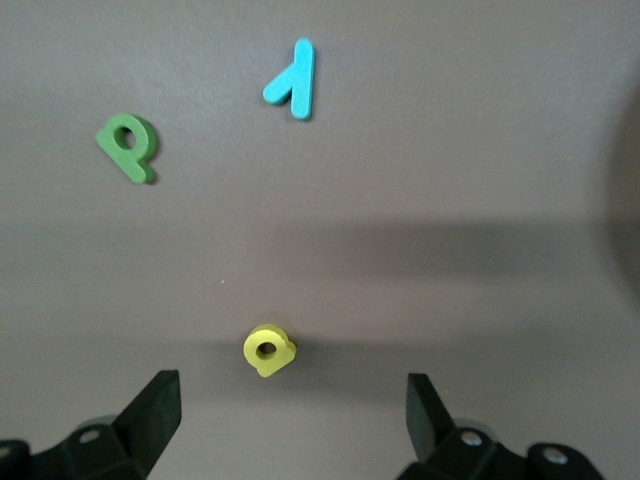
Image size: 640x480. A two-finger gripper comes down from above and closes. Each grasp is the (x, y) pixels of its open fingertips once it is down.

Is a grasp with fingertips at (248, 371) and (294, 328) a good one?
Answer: Yes

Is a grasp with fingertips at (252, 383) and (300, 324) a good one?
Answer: Yes

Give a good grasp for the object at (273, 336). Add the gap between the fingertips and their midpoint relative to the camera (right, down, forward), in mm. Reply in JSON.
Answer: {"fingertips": [[237, 369], [300, 323]], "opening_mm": 46, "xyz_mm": [-30, 59, 216]}

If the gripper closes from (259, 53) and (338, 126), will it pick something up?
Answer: Yes

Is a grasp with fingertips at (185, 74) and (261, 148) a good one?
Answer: No

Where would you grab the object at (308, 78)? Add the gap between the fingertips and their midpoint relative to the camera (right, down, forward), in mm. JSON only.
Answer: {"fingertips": [[259, 69], [329, 109]], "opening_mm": 39, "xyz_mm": [-14, -74, 188]}

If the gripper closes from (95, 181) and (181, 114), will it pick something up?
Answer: Yes

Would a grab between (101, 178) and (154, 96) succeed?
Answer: Yes

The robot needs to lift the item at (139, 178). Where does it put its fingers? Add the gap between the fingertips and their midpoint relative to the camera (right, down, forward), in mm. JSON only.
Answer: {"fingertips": [[108, 177], [168, 114]], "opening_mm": 47, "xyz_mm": [-95, -49, 198]}

